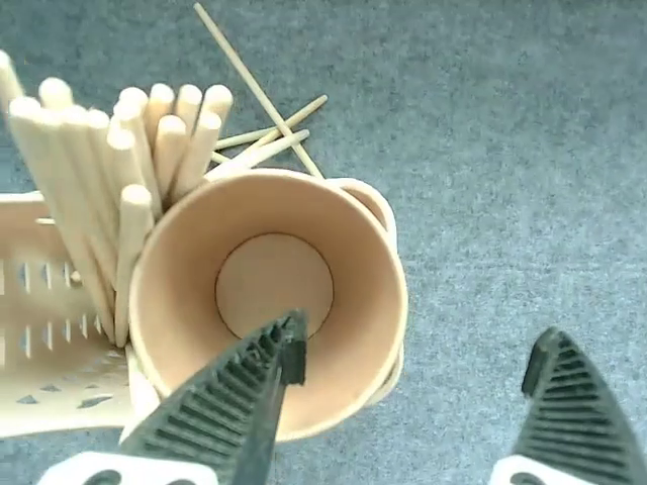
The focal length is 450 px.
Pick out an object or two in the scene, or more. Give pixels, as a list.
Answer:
- chopsticks (132, 152)
- cup (274, 278)

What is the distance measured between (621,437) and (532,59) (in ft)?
1.06

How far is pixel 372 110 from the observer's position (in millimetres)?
323

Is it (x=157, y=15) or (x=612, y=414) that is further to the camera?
(x=157, y=15)

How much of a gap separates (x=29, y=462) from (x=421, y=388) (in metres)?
0.25

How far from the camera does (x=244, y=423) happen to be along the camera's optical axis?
0.09m

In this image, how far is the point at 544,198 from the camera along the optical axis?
0.33 metres

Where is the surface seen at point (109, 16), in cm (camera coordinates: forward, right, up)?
(31.1, -15.2, 15.5)

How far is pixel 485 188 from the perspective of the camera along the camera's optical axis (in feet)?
1.07

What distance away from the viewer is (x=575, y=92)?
13.32 inches

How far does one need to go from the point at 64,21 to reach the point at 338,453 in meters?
0.34

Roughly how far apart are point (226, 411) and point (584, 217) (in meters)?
0.32

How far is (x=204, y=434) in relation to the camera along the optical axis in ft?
0.28

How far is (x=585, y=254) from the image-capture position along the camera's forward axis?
0.33 m

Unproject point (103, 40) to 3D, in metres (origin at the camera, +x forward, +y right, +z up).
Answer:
(0.309, -0.155, 0.137)

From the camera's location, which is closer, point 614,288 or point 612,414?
point 612,414

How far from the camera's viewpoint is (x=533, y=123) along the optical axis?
33.3 cm
